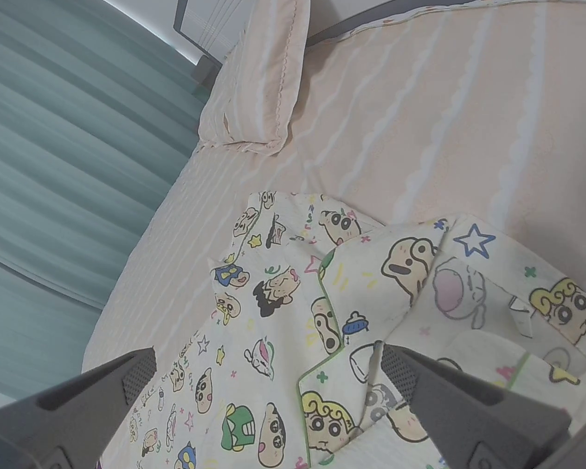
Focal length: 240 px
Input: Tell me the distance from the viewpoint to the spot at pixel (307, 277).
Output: Its depth is about 20.3 cm.
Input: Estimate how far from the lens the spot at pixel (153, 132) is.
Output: Approximately 124.9 cm.
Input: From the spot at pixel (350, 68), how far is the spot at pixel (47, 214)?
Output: Around 174.1 cm, point to point.
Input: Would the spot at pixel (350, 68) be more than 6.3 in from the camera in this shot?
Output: yes
